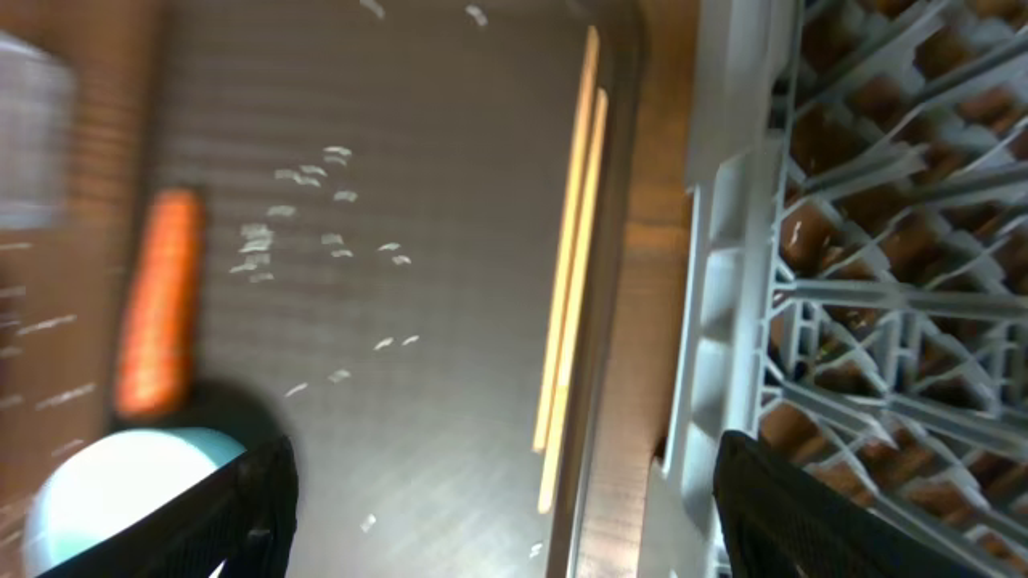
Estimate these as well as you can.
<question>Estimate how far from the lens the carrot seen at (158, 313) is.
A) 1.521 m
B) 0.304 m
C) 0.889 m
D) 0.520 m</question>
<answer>B</answer>
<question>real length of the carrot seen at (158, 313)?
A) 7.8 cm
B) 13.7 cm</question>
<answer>B</answer>
